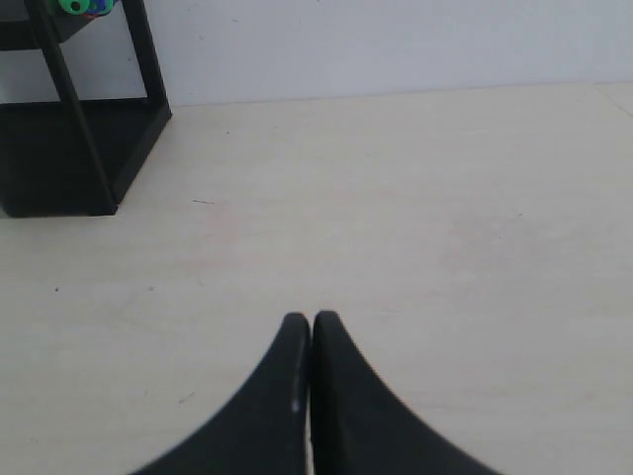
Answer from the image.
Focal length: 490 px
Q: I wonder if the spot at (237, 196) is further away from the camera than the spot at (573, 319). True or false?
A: True.
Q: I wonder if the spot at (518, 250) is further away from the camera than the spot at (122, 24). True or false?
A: False.
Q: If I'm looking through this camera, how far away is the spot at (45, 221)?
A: About 0.471 meters from the camera.
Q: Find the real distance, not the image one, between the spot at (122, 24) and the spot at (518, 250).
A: The distance is about 0.521 meters.
